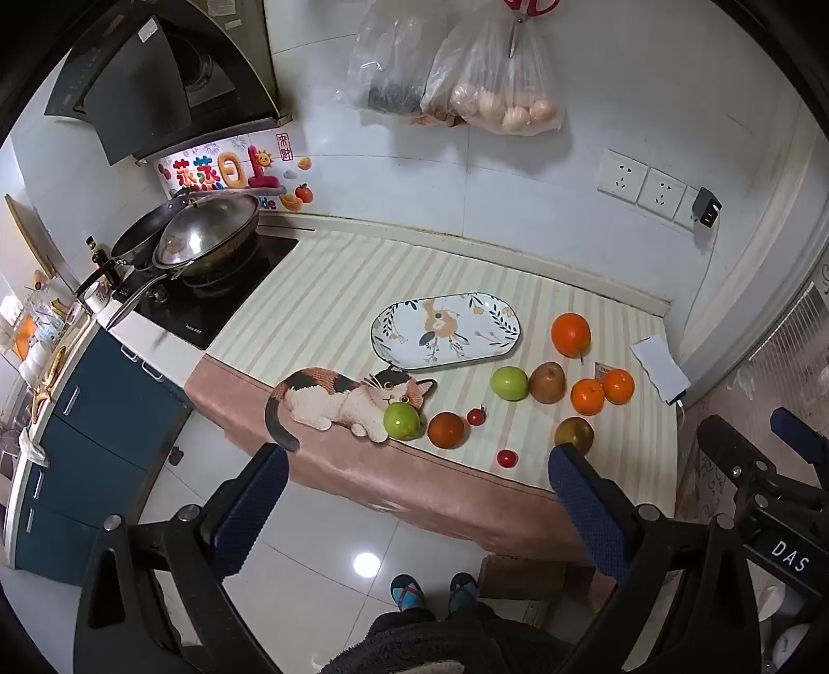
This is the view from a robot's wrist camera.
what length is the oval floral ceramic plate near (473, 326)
0.278 m
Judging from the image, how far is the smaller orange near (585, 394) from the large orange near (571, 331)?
0.122 m
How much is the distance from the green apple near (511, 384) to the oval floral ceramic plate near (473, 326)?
0.158 m
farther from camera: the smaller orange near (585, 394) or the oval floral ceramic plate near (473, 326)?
the oval floral ceramic plate
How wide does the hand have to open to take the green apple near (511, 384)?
0.062 m
